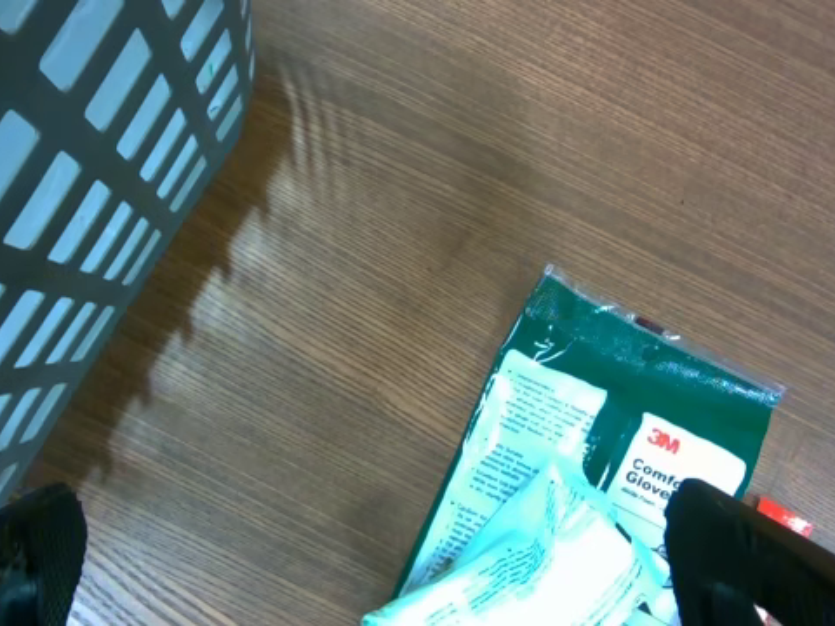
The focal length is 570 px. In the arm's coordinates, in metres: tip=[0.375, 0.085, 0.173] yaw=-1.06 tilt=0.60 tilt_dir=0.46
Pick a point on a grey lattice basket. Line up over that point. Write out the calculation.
Grey lattice basket: at (32, 119)
Spot straight below the gripper: (363, 435)
Offset right in the image ≈ -0.074 m
Offset up in the image ≈ 0.077 m
Image right, in the arm's axes = (cos(yaw), sin(yaw)) = (cos(-1.06), sin(-1.06)) = (0.489, -0.872)
Image up, in the arm's axes = (-sin(yaw), cos(yaw)) = (0.872, 0.489)
Move = offset right × image right + offset up × image up = -0.074 × (0.489, -0.872) + 0.077 × (0.872, 0.489) = (0.031, 0.102) m
New position = tip + move = (0.375, 0.085) + (0.031, 0.102) = (0.406, 0.187) m
Distance to move = √(0.031² + 0.102²) = 0.107 m
Lined up before moving (within 0.02 m)? 0.107 ≥ 0.02, so no
